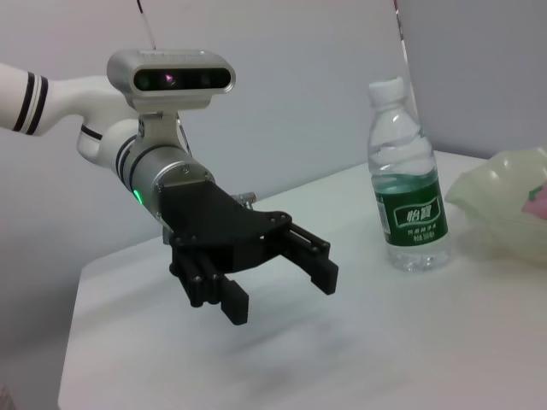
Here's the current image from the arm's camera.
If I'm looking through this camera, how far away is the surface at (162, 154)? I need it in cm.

42.3 cm

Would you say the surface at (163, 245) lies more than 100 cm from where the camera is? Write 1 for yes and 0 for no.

0

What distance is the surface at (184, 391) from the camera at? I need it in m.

0.412 m

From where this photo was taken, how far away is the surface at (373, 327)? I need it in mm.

424 mm

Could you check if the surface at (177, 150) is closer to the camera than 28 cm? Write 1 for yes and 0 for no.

0

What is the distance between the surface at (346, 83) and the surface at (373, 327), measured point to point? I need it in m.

0.550 m

